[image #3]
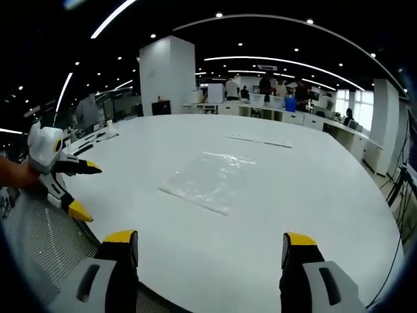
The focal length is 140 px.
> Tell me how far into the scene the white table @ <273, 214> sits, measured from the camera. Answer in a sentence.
From the lens, the white table @ <273, 214> is about 9 inches away.
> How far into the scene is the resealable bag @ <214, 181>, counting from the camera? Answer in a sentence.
The range from the camera to the resealable bag @ <214, 181> is 13 inches.
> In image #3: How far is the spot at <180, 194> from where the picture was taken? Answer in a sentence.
The range from the camera to the spot at <180, 194> is 11 inches.
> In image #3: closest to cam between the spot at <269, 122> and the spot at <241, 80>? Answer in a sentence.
The nearer to the camera, of the spot at <269, 122> and the spot at <241, 80>, is the spot at <269, 122>.
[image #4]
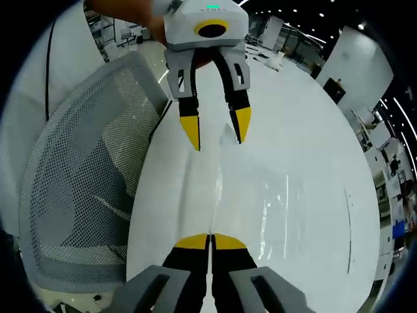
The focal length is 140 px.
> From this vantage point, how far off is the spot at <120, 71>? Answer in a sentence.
The z-distance from the camera to the spot at <120, 71> is 7 inches.
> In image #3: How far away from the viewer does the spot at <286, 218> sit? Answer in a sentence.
The estimated depth of the spot at <286, 218> from the camera is 8 inches.
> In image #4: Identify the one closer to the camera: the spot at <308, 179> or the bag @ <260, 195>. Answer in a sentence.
Looking at the spot at <308, 179> and the bag @ <260, 195>, what sits nearer the lens is the bag @ <260, 195>.
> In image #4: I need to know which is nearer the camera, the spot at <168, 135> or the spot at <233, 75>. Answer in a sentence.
Checking the spot at <168, 135> against the spot at <233, 75>, the one with less depth is the spot at <233, 75>.
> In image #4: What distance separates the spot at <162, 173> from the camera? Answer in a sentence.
By my estimate, the spot at <162, 173> is 9 inches from the camera.
